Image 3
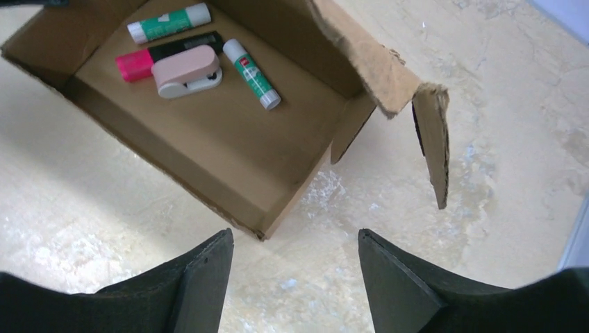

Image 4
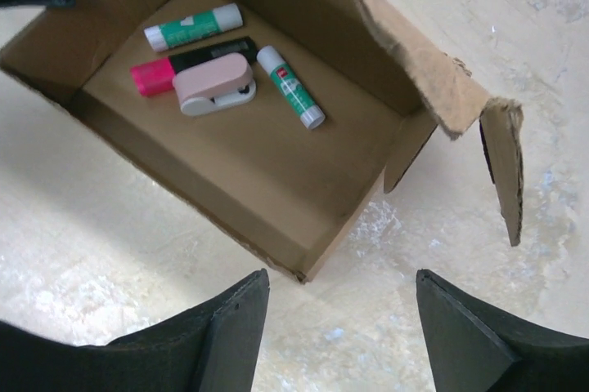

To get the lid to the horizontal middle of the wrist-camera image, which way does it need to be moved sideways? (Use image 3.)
right
